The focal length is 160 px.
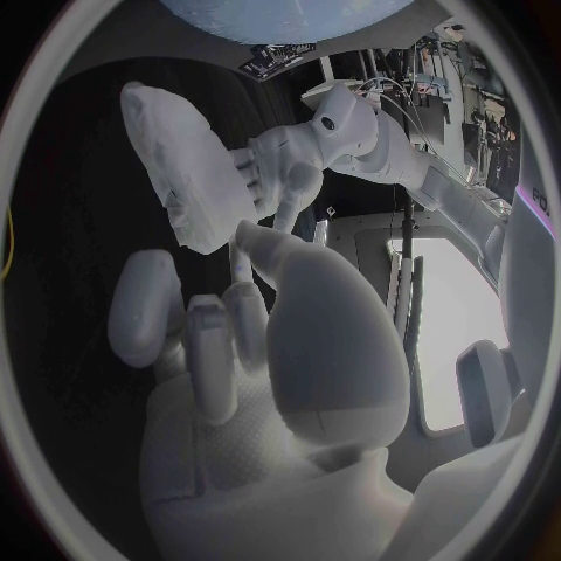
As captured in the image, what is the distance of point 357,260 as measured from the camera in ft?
6.515

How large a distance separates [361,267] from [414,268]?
1.532 metres

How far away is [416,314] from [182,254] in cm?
84.4

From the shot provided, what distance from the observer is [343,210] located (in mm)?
2670

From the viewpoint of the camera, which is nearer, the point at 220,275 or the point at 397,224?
the point at 220,275

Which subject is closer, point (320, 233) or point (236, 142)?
point (236, 142)

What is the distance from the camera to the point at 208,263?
63.7cm

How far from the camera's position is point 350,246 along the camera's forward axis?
219.4 cm

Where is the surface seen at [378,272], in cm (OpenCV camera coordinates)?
(130.0, -7.2, 175.7)

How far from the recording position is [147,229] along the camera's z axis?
1.285 feet

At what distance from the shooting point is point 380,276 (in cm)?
171.3

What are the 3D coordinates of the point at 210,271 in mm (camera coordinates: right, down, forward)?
(-282, -29, 650)

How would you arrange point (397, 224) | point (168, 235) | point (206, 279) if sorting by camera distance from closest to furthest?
point (168, 235), point (206, 279), point (397, 224)

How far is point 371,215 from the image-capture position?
2523 mm

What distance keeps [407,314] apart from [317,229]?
2366 millimetres

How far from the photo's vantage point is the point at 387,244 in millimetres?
1983

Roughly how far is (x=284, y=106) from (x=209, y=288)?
191.4cm

